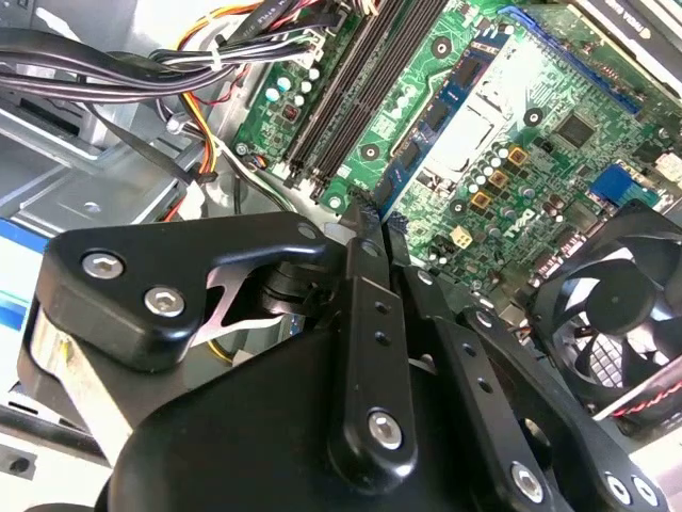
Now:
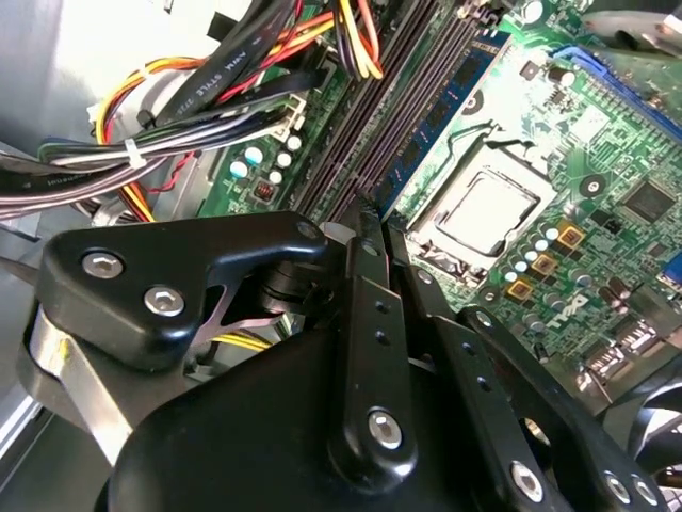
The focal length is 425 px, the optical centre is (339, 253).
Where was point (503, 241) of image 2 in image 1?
[467, 159]
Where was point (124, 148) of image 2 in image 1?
[210, 54]
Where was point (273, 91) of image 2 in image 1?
[306, 23]
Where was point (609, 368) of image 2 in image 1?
[552, 272]
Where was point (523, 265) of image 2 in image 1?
[482, 178]
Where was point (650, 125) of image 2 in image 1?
[572, 70]
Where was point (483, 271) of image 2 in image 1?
[453, 184]
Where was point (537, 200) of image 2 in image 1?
[492, 126]
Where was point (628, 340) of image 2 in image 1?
[565, 248]
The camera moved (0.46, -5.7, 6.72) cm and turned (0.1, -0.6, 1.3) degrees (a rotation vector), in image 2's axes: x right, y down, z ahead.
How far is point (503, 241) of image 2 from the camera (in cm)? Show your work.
In image 1: (467, 159)
Lens distortion: small
With the camera's turn undone = (467, 159) rotated by (-0.1, 0.6, -1.3) degrees = (470, 157)
Shift in y = 157 - 241 = -84 px
Pixels from centre = 157 - 253 = -96 px
Depth = (focal length * move down - pixels from centre * move ahead) / shift = (425 * (-5.7) - (-96) * 6.72) / (-84) = (-2422.5 - (-645.12)) / (-84) = -1777.38 / (-84) = 21.2 cm
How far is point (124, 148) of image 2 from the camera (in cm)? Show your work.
In image 1: (210, 54)
Lens distortion: small
With the camera's turn undone = (210, 54) rotated by (-0.1, 0.6, -1.3) degrees = (210, 58)
Shift in y = 58 - 148 = -90 px
Pixels from centre = 58 - 253 = -195 px
Depth = (focal length * move down - pixels from centre * move ahead) / shift = (425 * (-5.7) - (-195) * 6.72) / (-90) = (-2422.5 - (-1310.4)) / (-90) = -1112.1 / (-90) = 12.4 cm
